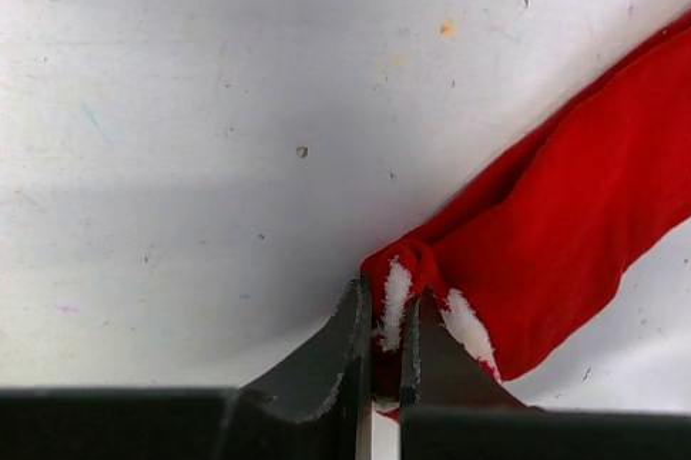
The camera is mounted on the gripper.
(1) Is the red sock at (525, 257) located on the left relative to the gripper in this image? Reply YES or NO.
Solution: NO
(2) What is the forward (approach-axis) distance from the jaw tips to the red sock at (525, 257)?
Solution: 17 mm
